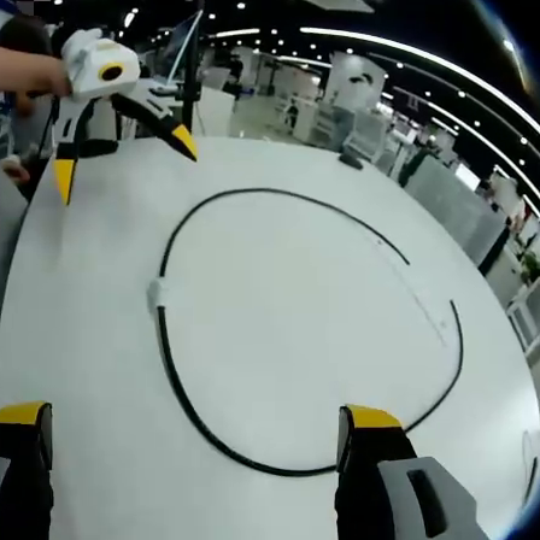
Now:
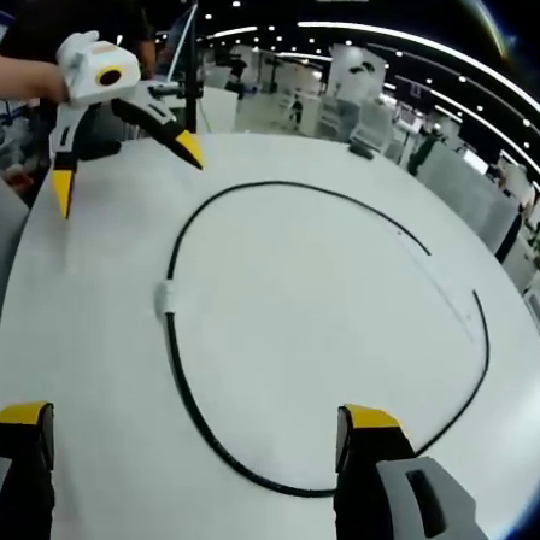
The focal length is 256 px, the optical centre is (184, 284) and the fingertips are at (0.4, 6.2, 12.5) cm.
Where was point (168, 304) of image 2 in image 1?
[160, 300]
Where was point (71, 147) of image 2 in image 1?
[73, 138]
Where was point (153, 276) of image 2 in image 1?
[146, 274]
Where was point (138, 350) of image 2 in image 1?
[132, 342]
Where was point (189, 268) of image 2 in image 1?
[181, 266]
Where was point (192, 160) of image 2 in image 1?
[188, 154]
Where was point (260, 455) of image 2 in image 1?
[248, 442]
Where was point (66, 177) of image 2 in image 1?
[68, 166]
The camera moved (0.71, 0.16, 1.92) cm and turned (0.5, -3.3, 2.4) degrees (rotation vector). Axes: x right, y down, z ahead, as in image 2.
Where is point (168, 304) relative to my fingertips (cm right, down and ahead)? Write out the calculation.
Match in image 1: (160, 300)
Lens distortion: small
Without the rotation = (160, 300) rotated by (-0.5, 3.3, -2.4) degrees = (176, 303)
Parallax in x = 176 - 168 = 8 px, too small to triangulate
Depth ≈ 21.4 cm
Right of the camera = (x - centre x) × depth / focal length = (168 - 184) × 21.4 / 256 = -1.3 cm
Down from the camera = (y - centre y) × depth / focal length = (304 - 284) × 21.4 / 256 = 1.7 cm
Offset = (right, down, depth) - fingertips = (-1.3, 1.7, 21.4) - (0.4, 6.2, 12.5) = (-1.7, -4.5, 8.9) cm
Between the fingers? no
